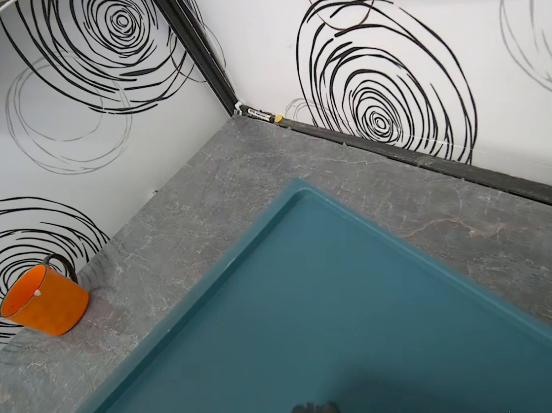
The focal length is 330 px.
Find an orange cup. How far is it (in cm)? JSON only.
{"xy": [48, 300], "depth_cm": 52.1}
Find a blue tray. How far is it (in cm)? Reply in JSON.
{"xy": [288, 304], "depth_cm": 12.2}
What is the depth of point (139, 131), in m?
0.708
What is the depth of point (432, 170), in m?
0.447
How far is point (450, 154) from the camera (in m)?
0.457
